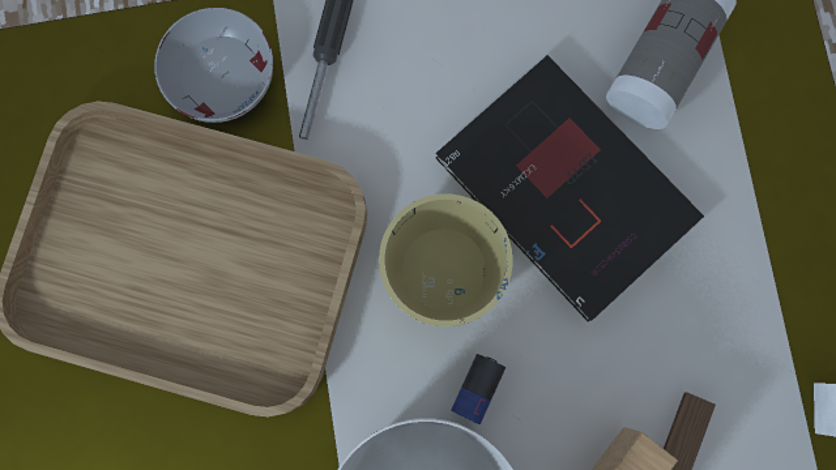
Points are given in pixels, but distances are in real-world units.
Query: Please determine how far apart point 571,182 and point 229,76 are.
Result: 30.5 cm
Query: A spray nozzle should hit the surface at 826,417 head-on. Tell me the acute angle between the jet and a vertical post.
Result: 90 degrees
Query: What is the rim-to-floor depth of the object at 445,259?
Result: 6.2 cm
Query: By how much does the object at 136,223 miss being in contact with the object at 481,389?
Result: 10.7 cm
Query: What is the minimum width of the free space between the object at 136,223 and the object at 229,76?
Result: 0.5 cm
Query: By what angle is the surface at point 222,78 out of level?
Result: 0 degrees
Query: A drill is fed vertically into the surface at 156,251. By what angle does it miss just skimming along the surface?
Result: 90 degrees
